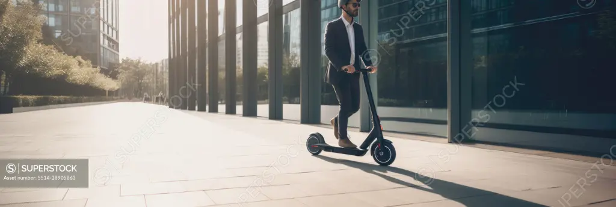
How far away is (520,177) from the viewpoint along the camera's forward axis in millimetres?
4242

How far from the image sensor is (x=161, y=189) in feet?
12.4

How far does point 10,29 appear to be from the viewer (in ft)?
93.6

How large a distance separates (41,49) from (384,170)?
3504 centimetres

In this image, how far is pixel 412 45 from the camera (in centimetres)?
1127

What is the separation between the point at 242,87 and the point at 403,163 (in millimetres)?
13615

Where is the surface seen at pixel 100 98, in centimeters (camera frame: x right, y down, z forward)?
(-3062, -76, 6938)

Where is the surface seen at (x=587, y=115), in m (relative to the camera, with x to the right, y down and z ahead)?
(6.02, 0.25, 10.11)

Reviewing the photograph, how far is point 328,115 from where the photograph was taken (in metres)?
12.4

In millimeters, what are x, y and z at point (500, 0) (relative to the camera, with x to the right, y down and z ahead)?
(3703, -1988, 9047)

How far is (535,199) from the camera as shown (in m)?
3.37

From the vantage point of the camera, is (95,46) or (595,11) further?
(95,46)

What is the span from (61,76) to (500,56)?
149 ft

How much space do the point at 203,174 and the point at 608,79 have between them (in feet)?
26.0

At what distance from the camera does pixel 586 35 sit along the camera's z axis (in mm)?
9070

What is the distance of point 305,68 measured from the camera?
40.1 ft

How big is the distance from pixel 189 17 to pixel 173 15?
24.2ft

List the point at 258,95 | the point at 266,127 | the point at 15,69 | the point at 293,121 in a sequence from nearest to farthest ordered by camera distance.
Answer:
the point at 266,127, the point at 293,121, the point at 258,95, the point at 15,69

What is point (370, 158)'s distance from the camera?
556 cm

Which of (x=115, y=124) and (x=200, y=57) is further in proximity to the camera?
(x=200, y=57)

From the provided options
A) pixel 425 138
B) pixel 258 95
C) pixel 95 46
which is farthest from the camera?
pixel 95 46

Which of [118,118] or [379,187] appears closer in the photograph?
[379,187]

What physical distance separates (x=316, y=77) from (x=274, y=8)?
3.59 metres
